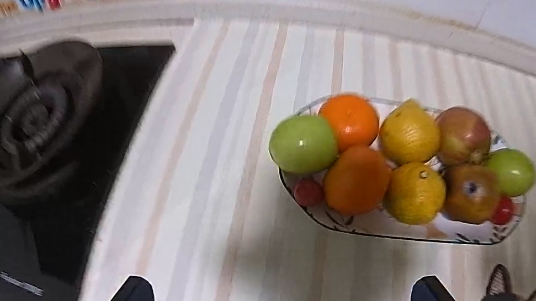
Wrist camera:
Does the green apple near (301, 143) exceed the width that fits between gripper fingers opened to 0.04 meters?
=> Yes
Taking the gas stove near (0, 179) as the fixed target, in which direction, right or left, must the green apple near (301, 143) travel within the frame?
=> Left
